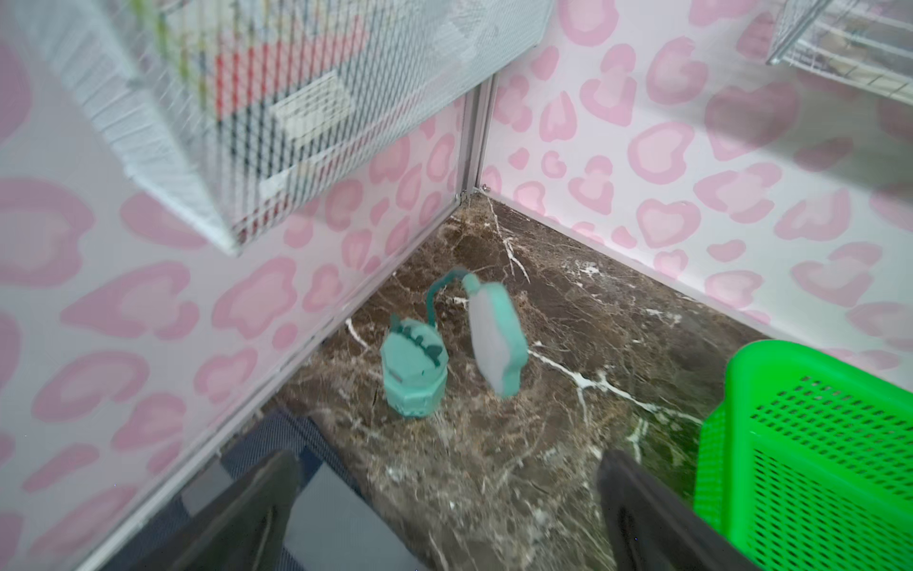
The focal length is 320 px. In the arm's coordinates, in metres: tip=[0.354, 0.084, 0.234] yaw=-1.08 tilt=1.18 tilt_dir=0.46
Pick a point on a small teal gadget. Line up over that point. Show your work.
Small teal gadget: at (415, 366)
Where the gripper would land: (425, 536)
Offset right in the picture ≈ -0.015 m
Offset up in the picture ≈ 0.097 m
Picture right, in the arm's axes = (cos(yaw), sin(yaw)) = (cos(-1.08), sin(-1.08)) = (0.471, -0.882)
Picture up, in the arm's axes = (-sin(yaw), cos(yaw)) = (0.882, 0.471)
Move = offset right × picture right + offset up × picture up = -0.015 × (0.471, -0.882) + 0.097 × (0.882, 0.471) = (0.078, 0.059) m
Target = tip + move = (0.354, 0.084) + (0.078, 0.059) = (0.432, 0.143) m
Distance to move = √(0.078² + 0.059²) = 0.098 m
Lined up to begin with (within 0.02 m)? 0.098 ≥ 0.02, so no
